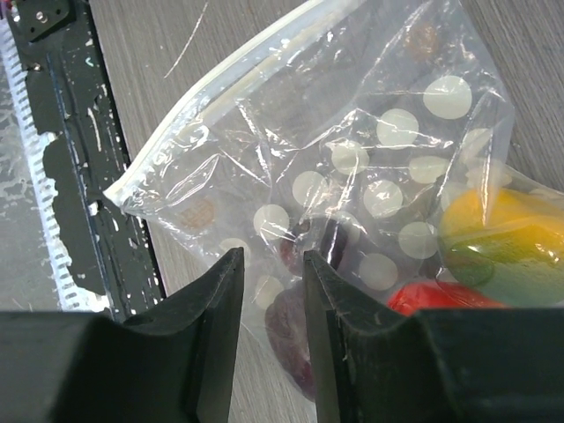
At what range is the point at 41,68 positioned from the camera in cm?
38.3

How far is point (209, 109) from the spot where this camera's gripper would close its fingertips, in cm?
11.3

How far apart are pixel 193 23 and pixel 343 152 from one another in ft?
0.629

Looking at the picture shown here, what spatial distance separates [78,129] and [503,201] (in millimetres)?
390

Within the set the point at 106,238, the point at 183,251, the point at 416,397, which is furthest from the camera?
the point at 106,238

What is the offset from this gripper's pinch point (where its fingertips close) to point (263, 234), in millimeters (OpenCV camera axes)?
(-9, -1, 148)

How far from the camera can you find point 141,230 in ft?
1.111

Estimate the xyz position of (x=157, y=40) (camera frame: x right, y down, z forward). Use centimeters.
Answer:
(-11.8, -17.3, 33.8)

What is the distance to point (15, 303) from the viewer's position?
392 millimetres

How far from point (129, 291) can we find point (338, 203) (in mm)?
224

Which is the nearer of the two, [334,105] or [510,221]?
[510,221]

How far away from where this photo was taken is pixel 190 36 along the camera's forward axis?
0.325 m

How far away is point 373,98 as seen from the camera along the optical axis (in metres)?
0.270

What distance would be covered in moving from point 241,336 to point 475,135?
24.4 cm

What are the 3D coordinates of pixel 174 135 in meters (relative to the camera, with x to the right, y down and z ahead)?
(-0.065, -0.051, 0.218)

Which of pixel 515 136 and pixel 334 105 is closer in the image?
pixel 515 136

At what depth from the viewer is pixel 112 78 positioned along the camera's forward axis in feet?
1.164

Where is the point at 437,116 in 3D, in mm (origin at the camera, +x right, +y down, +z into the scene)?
(118, -73, 254)

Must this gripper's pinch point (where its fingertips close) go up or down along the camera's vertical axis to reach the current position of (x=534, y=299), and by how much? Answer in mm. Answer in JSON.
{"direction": "down", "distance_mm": 24}

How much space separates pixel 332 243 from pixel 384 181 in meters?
0.063

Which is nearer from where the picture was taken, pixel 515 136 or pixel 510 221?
pixel 510 221

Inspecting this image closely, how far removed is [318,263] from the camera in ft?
0.403

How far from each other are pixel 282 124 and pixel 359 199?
9.0 cm

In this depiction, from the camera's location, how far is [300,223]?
0.943ft

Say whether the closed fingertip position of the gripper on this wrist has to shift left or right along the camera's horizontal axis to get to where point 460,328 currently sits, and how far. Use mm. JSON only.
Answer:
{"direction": "right", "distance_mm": 20}

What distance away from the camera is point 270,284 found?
29.4 cm

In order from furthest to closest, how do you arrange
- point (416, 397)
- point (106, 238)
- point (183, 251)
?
point (106, 238) > point (183, 251) > point (416, 397)
